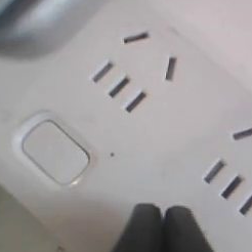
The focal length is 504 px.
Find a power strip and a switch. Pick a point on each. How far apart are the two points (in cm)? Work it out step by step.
Power strip: at (179, 141), depth ≈ 14.4 cm
Switch: at (53, 150), depth ≈ 13.9 cm
Gap across the image ≈ 3.5 cm
Depth gap = 14.4 − 13.9 = 0.5 cm
Straight-line distance = √(gap across the image² + depth gap²) = √(3.5² + 0.5²) = 3.5 cm
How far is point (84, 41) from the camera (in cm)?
14.9
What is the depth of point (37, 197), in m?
0.136
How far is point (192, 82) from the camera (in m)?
0.150
